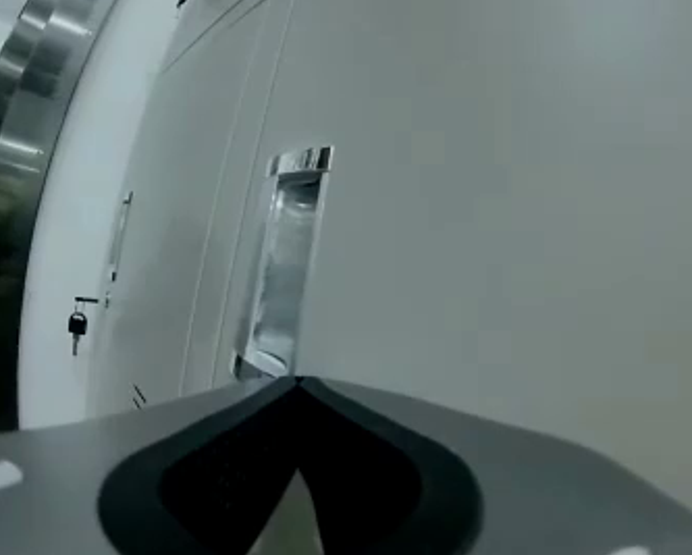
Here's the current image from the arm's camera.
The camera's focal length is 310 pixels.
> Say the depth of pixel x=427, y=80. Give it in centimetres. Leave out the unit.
9.4
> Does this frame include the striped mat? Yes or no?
no
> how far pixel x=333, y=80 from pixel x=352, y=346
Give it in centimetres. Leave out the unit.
11.3
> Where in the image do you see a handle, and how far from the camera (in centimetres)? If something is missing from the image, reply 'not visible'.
x=285, y=258, 13.3 cm
